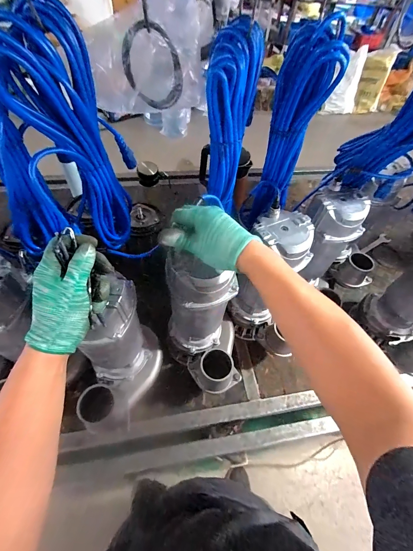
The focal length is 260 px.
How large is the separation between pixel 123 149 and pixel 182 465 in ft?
2.397

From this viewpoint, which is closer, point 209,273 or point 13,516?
point 13,516

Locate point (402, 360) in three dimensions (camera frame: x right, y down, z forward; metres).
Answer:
(0.521, 0.225, 0.698)

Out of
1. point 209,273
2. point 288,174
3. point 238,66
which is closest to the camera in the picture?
point 238,66

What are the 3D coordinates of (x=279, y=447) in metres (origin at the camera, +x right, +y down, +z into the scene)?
(0.380, 0.889, 1.360)

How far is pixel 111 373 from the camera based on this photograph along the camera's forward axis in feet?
2.027

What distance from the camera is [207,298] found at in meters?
0.470

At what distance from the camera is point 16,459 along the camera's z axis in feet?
0.900

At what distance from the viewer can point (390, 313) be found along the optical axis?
75.4cm

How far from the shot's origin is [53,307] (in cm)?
30.9

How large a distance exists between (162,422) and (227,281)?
18.26 inches

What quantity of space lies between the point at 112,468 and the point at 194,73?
0.804m

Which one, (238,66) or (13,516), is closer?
(13,516)

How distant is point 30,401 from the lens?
29.4 centimetres

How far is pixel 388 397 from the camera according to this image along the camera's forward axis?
10.11 inches

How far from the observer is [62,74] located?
1.022 ft

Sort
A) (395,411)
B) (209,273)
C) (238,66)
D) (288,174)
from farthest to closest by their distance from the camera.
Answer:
(288,174)
(209,273)
(238,66)
(395,411)

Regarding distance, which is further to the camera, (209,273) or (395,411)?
(209,273)

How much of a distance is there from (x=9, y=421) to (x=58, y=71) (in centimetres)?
39.6

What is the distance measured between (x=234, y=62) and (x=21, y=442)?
0.497m

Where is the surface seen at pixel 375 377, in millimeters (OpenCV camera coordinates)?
(172, 104, 267)

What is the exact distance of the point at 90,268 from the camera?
0.331m

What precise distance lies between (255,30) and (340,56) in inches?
4.25
